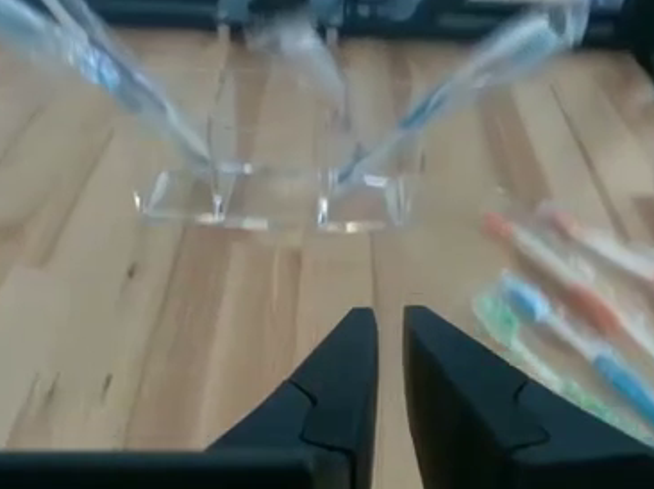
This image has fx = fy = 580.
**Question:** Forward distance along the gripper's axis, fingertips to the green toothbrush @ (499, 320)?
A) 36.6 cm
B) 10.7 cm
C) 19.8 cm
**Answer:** C)

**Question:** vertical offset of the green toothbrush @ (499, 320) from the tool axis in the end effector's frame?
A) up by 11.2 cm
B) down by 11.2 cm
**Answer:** B)

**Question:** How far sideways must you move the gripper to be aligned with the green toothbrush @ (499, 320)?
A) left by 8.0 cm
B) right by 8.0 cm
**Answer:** B)

